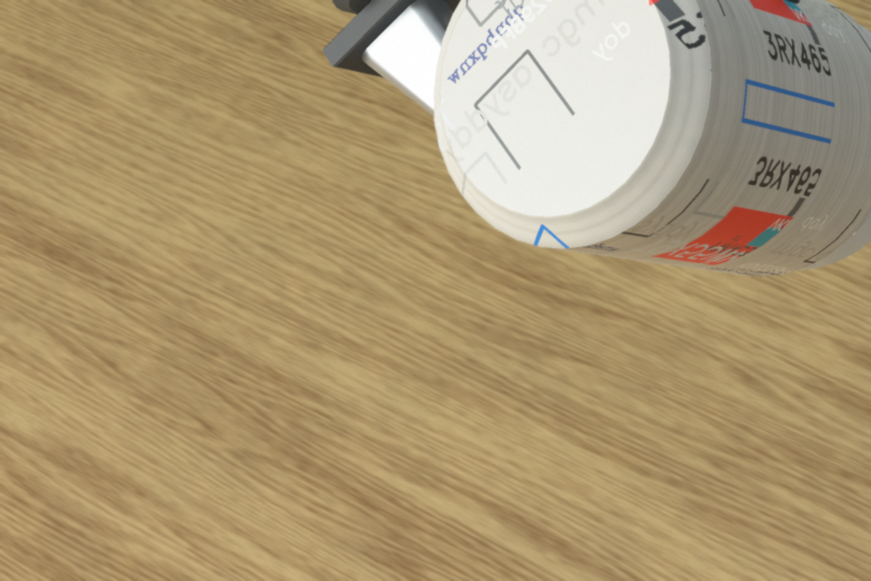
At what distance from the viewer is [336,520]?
1703 mm

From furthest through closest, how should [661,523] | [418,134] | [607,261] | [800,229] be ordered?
1. [418,134]
2. [607,261]
3. [661,523]
4. [800,229]

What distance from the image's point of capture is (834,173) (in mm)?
585

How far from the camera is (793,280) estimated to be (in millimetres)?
1680

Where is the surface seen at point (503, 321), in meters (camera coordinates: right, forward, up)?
(0.044, 1.747, -0.020)

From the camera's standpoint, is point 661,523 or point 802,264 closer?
point 802,264

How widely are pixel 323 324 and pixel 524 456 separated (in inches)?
7.80

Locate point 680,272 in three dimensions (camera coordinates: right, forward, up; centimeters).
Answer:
(15.6, 171.7, 1.1)

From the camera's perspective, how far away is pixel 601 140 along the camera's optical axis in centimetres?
54.0

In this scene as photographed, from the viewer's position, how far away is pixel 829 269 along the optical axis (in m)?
1.68

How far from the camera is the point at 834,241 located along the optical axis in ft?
1.99

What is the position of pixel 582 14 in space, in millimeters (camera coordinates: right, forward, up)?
(30, 544, 56)

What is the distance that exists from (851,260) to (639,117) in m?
1.16

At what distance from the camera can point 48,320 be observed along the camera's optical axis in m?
1.90

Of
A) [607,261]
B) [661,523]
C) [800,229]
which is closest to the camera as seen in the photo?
[800,229]

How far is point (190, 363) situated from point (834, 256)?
1230 millimetres

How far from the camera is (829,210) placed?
0.59 metres

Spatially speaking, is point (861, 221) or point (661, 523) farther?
point (661, 523)

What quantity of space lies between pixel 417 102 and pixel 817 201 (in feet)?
0.33

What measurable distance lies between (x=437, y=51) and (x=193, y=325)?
123.5 cm

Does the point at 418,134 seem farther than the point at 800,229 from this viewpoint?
Yes

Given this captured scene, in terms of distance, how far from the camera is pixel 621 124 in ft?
1.76
